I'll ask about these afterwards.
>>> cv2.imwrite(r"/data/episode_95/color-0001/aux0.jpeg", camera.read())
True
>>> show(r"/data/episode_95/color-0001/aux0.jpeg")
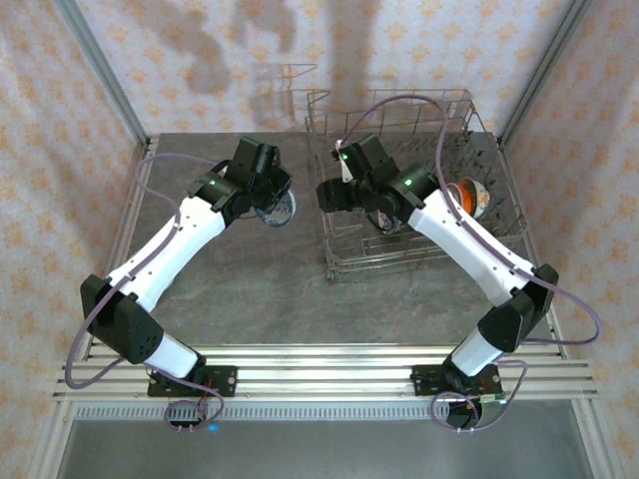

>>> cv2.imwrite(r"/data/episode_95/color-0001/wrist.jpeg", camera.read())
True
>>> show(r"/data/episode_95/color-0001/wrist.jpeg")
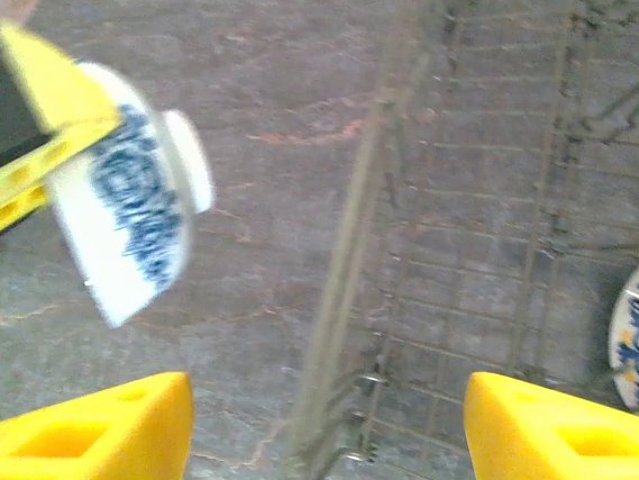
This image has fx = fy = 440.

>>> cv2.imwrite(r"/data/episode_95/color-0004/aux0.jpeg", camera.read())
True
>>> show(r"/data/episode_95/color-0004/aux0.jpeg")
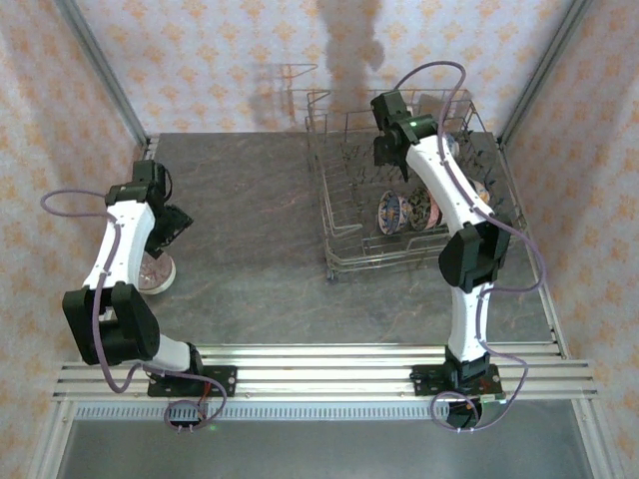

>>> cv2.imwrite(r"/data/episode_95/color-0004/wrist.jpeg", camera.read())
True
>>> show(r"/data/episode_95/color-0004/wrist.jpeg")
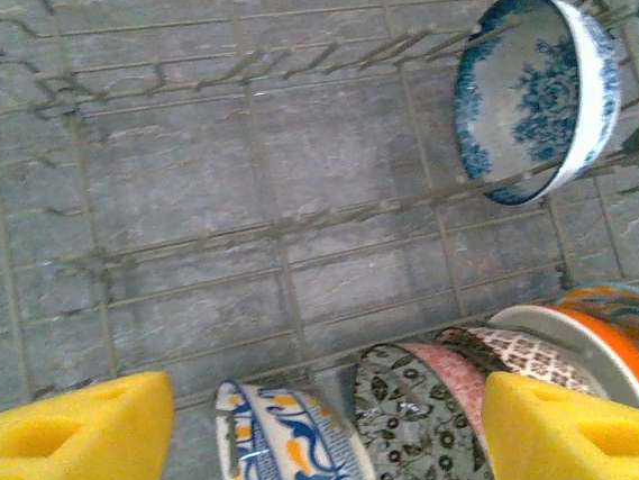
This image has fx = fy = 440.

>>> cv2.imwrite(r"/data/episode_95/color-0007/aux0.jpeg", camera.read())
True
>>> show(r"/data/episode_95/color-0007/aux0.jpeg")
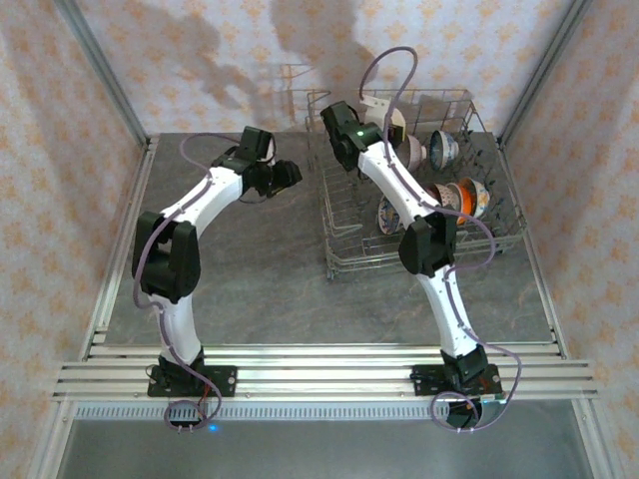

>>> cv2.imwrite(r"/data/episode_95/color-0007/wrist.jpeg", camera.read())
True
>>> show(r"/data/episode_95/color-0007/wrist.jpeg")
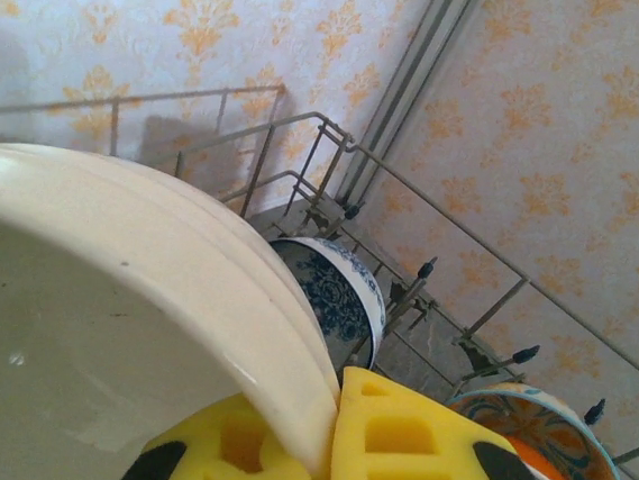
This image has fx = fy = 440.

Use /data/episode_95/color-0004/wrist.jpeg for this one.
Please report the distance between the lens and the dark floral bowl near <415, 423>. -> Roughly 0.285 m from the viewpoint.
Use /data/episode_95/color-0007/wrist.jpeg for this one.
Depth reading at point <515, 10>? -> That's 0.425 m.
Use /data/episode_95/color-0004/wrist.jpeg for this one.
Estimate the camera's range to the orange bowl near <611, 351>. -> That's 0.211 m.
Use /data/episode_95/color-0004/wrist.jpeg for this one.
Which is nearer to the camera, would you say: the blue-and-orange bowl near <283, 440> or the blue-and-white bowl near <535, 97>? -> The blue-and-orange bowl is nearer the lens.
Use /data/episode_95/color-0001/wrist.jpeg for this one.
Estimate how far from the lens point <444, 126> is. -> Roughly 0.387 m.
